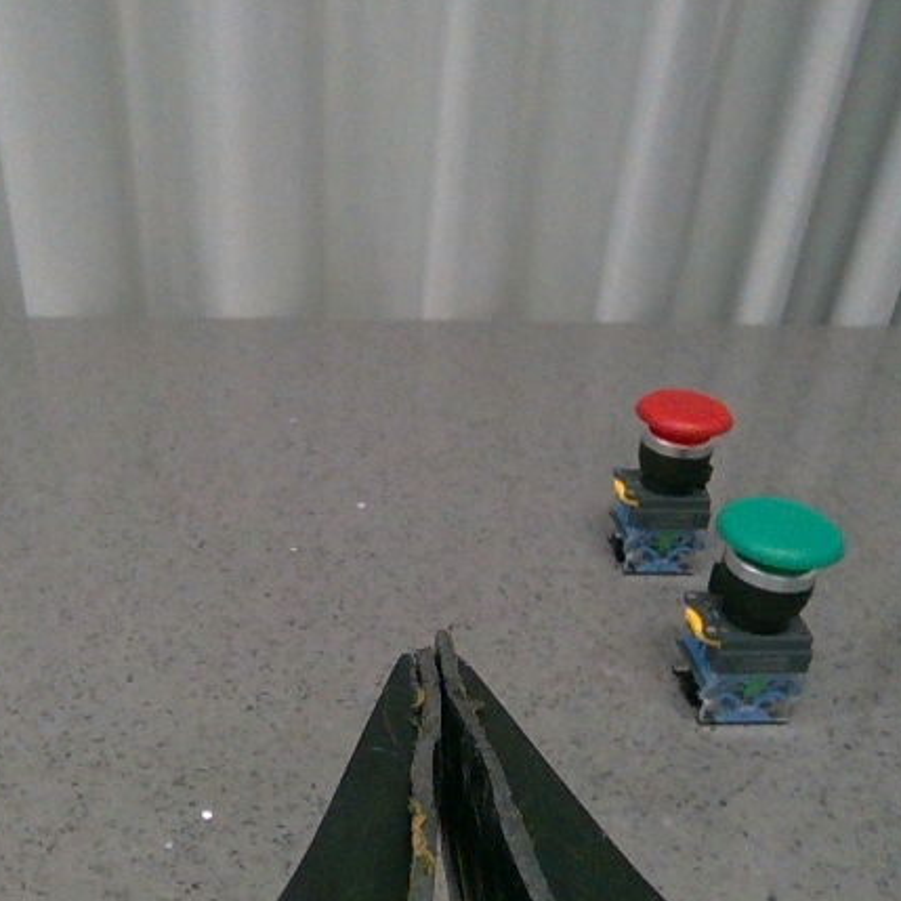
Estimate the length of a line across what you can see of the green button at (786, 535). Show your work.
Physical size ~ 3.6 cm
Opposite edges: (723, 535), (843, 535)
Size in the image = 843 - 723 = 120 px
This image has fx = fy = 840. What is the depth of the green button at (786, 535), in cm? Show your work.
Distance = focal length * physical size / size in the image = 840 * 3.6 / 120 = 25.2 cm
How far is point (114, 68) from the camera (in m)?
0.59
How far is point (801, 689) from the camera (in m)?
0.28
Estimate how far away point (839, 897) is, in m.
0.24
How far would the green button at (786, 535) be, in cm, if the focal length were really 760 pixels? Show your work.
Distance = focal length * physical size / size in the image = 760 * 3.6 / 120 = 22.8 cm
